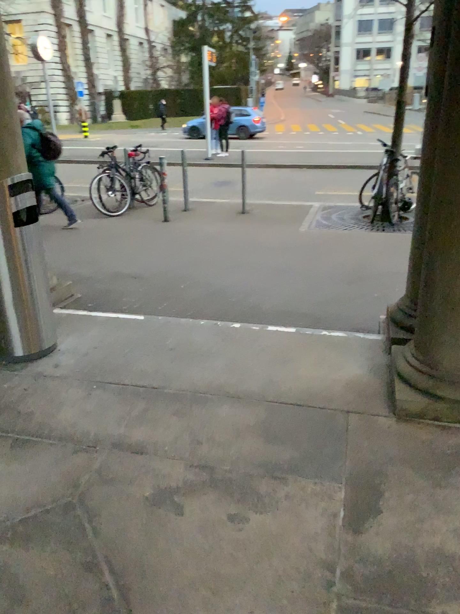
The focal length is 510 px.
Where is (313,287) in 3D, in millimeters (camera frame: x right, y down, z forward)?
(770, -113, 4613)

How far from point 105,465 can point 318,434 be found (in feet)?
3.05

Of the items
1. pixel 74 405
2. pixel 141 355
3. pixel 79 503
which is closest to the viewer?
pixel 79 503

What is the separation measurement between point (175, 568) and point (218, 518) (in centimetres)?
25

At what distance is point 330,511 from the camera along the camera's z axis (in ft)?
6.01

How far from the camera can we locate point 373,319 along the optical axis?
389cm

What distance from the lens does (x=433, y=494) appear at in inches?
75.0

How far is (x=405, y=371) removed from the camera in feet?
7.97

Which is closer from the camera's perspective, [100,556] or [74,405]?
[100,556]

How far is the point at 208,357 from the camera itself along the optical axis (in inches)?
119

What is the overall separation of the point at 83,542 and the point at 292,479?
80 centimetres

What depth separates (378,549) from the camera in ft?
5.49

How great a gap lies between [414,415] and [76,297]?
2.99m

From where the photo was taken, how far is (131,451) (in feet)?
7.15

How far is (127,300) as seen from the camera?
4348mm

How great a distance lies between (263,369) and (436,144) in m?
1.47

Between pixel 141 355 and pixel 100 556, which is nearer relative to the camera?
pixel 100 556

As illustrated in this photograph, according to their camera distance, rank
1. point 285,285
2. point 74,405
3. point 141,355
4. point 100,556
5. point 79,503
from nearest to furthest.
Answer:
point 100,556 < point 79,503 < point 74,405 < point 141,355 < point 285,285

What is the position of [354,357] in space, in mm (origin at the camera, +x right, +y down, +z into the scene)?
(732, 333, 2963)

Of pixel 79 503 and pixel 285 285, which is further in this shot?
pixel 285 285

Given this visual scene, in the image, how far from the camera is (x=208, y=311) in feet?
13.4

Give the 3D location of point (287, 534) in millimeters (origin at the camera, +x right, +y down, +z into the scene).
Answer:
(200, 800, 1735)

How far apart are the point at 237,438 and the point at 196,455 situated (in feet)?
0.68
